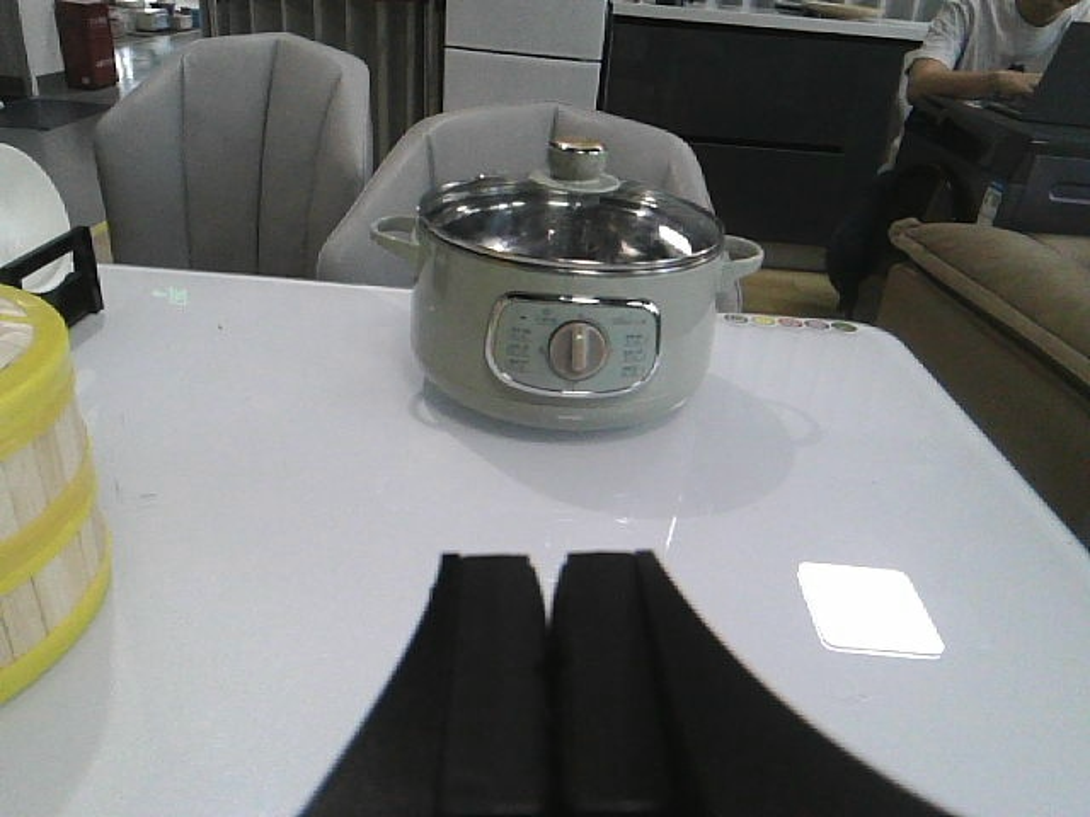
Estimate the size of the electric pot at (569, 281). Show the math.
Real size: about 25.2 cm
Edge pixels: (415, 354), (723, 234)
Size in pixels = sqrt((723 - 415)^2 + (354 - 234)^2) = 331 px
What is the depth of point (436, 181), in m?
1.01
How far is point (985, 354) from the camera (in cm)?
135.8
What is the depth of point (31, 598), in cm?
38.8
